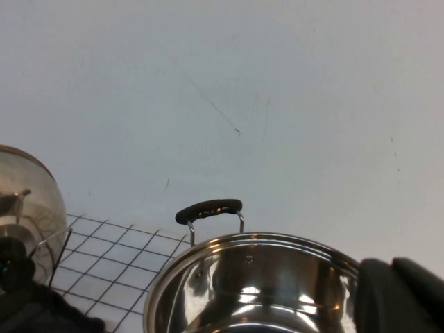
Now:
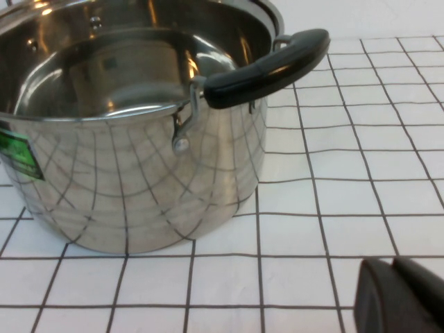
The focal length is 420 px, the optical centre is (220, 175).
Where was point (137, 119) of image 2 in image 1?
out of view
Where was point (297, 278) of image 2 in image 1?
out of view
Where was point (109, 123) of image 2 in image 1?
out of view
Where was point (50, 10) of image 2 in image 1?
[218, 249]
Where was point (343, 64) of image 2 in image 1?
out of view
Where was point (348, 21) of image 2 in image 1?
out of view
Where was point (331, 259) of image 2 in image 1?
out of view
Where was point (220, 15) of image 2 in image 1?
[355, 286]
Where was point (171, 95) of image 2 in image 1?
[294, 323]
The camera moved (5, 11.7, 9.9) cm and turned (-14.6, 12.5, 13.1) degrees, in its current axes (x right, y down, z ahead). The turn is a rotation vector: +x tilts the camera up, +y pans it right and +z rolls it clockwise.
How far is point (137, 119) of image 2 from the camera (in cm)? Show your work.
Match in image 1: out of view, so can't triangulate
Depth ~ 22.4 cm
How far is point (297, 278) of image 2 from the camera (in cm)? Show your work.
Match in image 1: out of view, so can't triangulate
Depth ~ 30.4 cm
